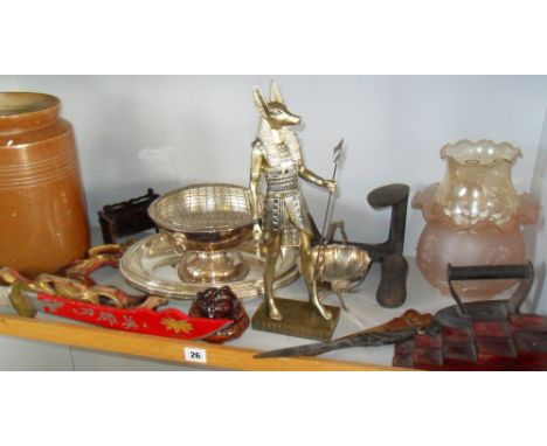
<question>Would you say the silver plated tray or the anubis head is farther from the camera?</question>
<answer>The silver plated tray is deeper.</answer>
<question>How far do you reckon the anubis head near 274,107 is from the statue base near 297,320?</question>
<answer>Approximately 35 cm.</answer>
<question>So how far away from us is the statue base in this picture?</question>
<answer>145 cm, roughly.</answer>
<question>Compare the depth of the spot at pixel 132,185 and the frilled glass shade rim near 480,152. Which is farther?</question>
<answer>The spot at pixel 132,185 is the more distant one.</answer>
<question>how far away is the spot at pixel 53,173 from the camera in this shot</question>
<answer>It's roughly 152 cm from the lens.</answer>
